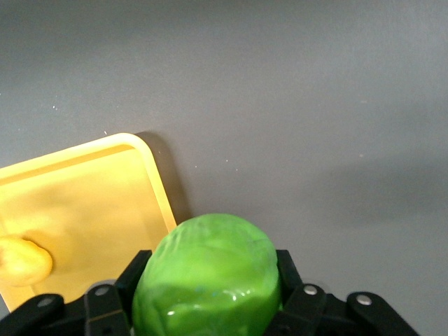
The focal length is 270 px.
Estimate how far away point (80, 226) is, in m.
0.405
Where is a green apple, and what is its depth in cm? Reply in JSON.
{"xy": [206, 269], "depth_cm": 11.3}
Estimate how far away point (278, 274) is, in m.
0.128
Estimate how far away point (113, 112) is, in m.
0.356
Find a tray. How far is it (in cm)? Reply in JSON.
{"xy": [83, 204], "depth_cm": 39.5}
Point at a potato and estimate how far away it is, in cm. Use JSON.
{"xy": [21, 260], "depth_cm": 38.1}
